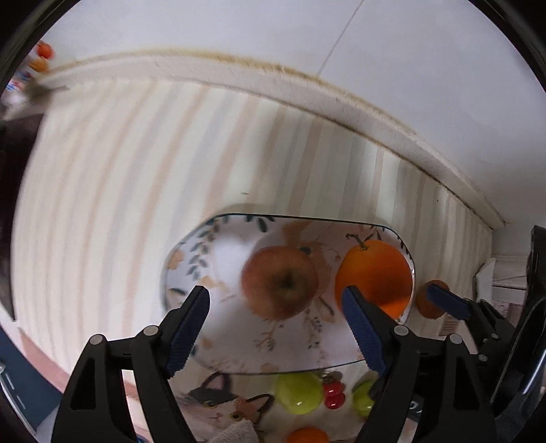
How far into the scene is the apple at (279,277), counting from the camera?
A) 21 centimetres B) 6 centimetres C) 10 centimetres D) 14 centimetres
D
How far into the scene is the orange at (374,265), counting from the camera?
A) 15 centimetres B) 7 centimetres
A
How far into the scene is the leaf-patterned plate, counting from the camera?
A) 32 centimetres B) 19 centimetres C) 11 centimetres
B
What would you say the width of the apple at (279,277) is?
A) 8 centimetres B) 6 centimetres
B
